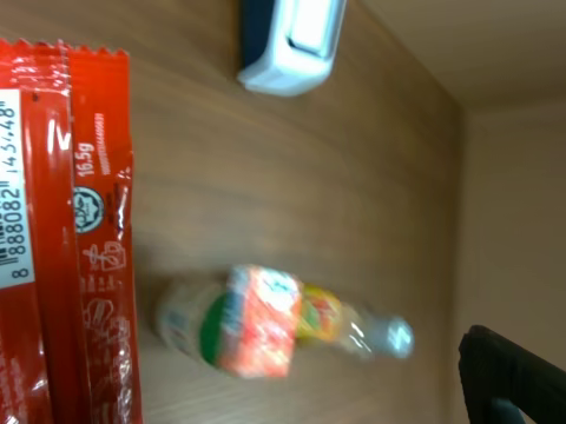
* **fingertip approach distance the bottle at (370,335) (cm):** 17.6
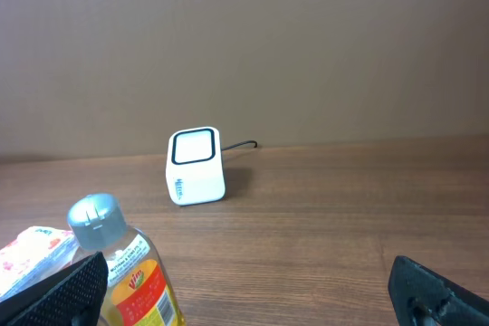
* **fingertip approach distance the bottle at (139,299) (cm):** 7.0
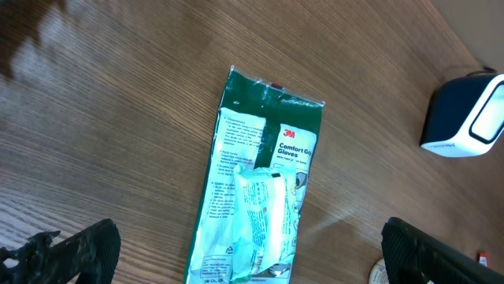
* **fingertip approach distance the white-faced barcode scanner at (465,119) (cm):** 26.4
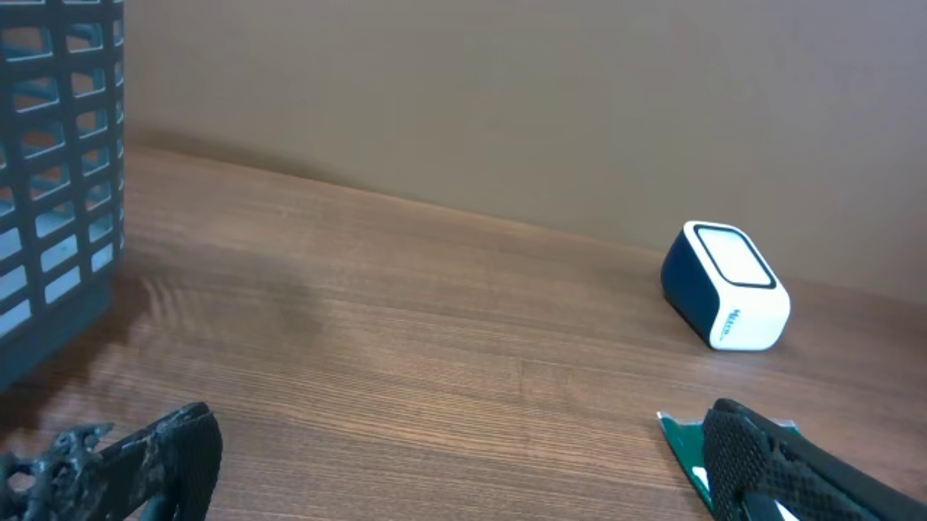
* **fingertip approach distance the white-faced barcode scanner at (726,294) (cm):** 31.0
